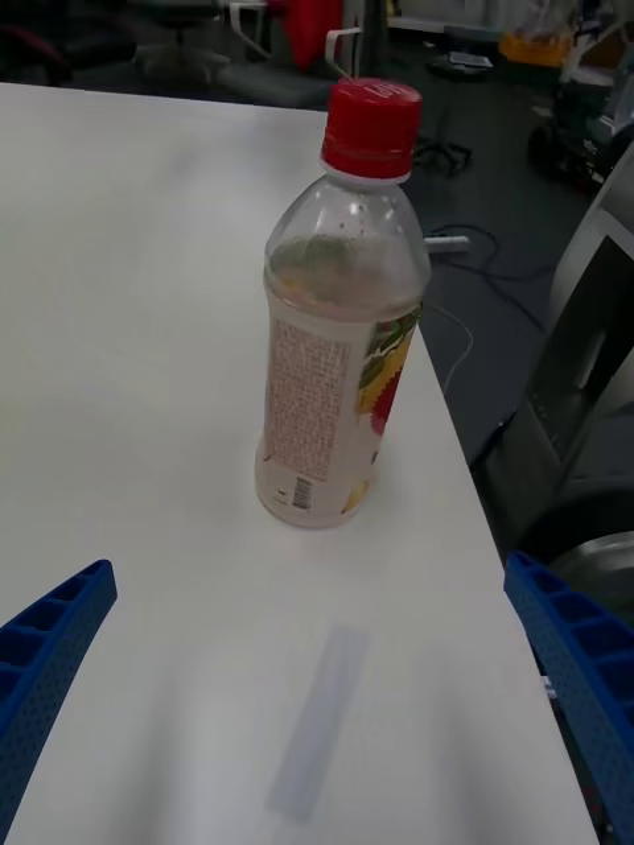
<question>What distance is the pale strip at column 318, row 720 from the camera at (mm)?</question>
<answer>226 millimetres</answer>
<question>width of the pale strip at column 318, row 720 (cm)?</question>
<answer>1.8 centimetres</answer>
